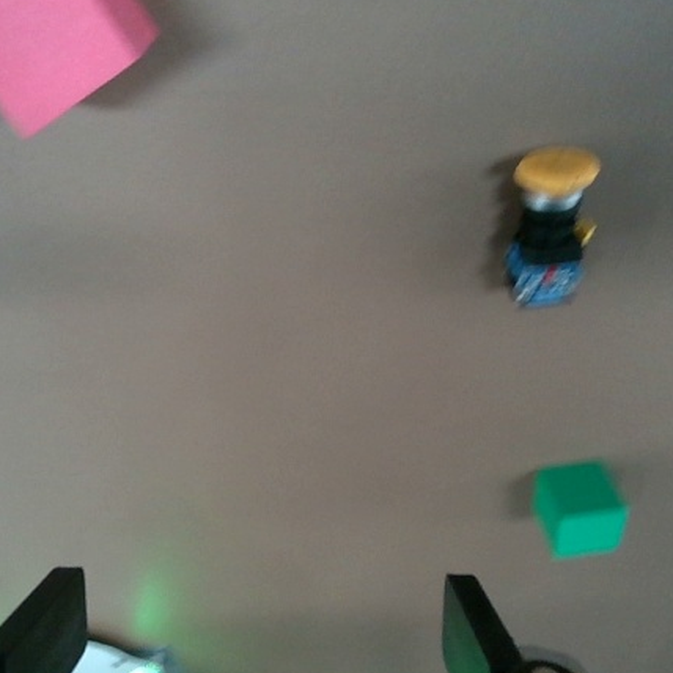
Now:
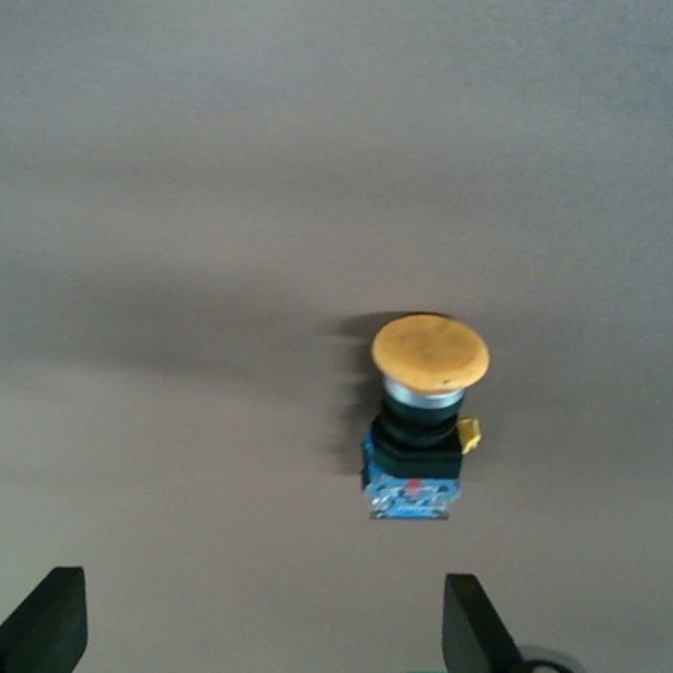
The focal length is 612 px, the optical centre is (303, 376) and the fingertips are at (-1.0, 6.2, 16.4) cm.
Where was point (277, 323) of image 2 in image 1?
[446, 173]
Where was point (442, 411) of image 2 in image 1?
[568, 211]
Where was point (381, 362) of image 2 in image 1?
[525, 178]
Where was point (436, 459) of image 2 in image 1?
[564, 252]
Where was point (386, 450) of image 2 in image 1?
[527, 251]
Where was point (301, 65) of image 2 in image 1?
out of view
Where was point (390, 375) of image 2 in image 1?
[531, 186]
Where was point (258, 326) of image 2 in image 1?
[433, 178]
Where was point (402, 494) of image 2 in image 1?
[540, 285]
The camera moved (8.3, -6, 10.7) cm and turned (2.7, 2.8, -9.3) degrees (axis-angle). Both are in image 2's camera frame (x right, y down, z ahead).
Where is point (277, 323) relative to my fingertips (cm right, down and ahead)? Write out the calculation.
Same point in image 1: (446, 173)
Lens distortion: small
Corrected for the turn = (446, 173) rotated by (-2.7, -2.8, 9.3) degrees = (441, 229)
Parallax in x = 441 - 277 = 164 px
Pixels from centre = 441 - 303 = 138 px
Depth = (focal length · move right - pixels from centre · move ahead) / parallax = (612 · 8.3 - 138 · 10.7) / 164 = (5079.6 - 1476.6) / 164 = 3603 / 164 = 22.0 cm
Right of the camera = (x - centre x) · depth / focal length = (277 - 303) · 22.0 / 612 = -0.9 cm
Down from the camera = (y - centre y) · depth / focal length = (323 - 376) · 22.0 / 612 = -1.9 cm
Offset = (right, down, depth) - fingertips = (-0.9, -1.9, 22.0) - (-1.0, 6.2, 16.4) = (0.1, -8.1, 5.6) cm
Between the fingers? no
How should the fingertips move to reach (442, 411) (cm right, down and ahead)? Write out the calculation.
Same point in image 1: (568, 211)
Lens distortion: small
Corrected for the turn = (568, 211) rotated by (-2.7, -2.8, 9.3) degrees = (551, 286)
Parallax in y = 286 - 411 = -125 px
Pixels from centre = 286 - 376 = -90 px
Depth = (focal length · move down - pixels from centre · move ahead) / parallax = (612 · (-6) - (-90) · 10.7) / (-125) = (-3672 - (-963)) / (-125) = -2709 / (-125) = 21.7 cm
Right of the camera = (x - centre x) · depth / focal length = (442 - 303) · 21.7 / 612 = 4.9 cm
Down from the camera = (y - centre y) · depth / focal length = (411 - 376) · 21.7 / 612 = 1.2 cm
Offset = (right, down, depth) - fingertips = (4.9, 1.2, 21.7) - (-1.0, 6.2, 16.4) = (5.9, -5.0, 5.3) cm
Between the fingers? no
